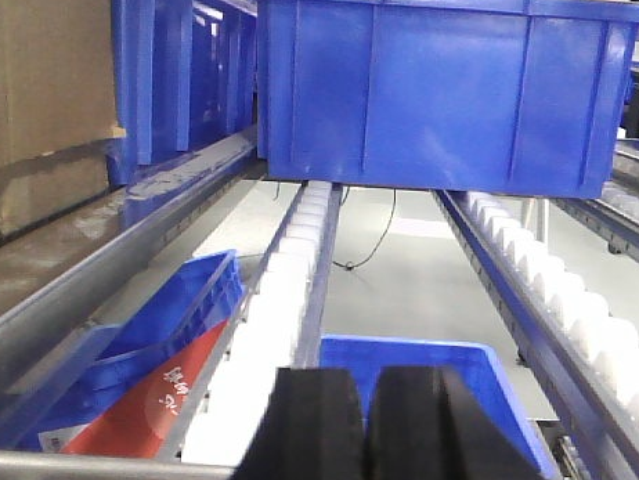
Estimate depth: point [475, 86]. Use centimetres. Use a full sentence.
The scene depth at point [475, 86] is 60.4 centimeters.
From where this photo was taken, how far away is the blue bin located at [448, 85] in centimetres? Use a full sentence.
The picture puts the blue bin located at [448, 85] at a depth of 60.6 centimeters.
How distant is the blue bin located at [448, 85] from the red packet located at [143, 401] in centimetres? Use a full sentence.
distance from the red packet located at [143, 401] to the blue bin located at [448, 85] is roughly 50.4 centimeters
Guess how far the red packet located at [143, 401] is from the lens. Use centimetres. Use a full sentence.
The camera sees the red packet located at [143, 401] at a depth of 81.5 centimeters.
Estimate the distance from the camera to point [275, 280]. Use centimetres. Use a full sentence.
Relative to the camera, point [275, 280] sits at a depth of 37.3 centimeters.
